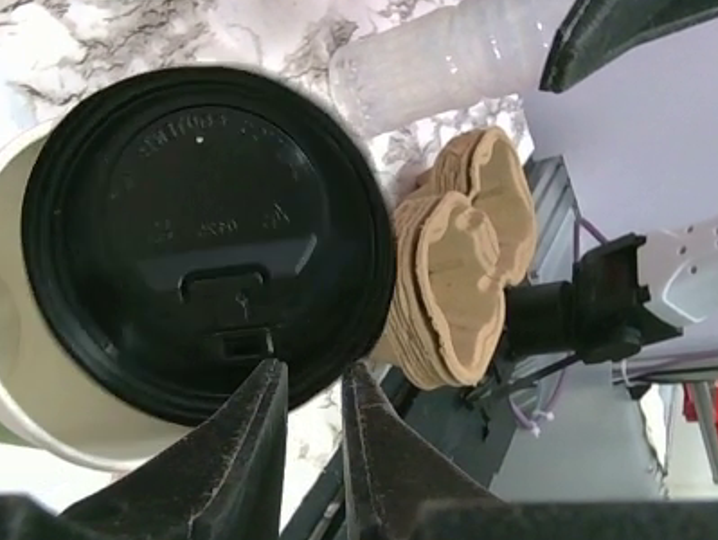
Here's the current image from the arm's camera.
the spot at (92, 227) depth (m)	0.17
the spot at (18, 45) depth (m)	0.28
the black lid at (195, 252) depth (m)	0.17
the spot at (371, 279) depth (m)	0.17
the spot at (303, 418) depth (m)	0.39
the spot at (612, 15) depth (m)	0.14
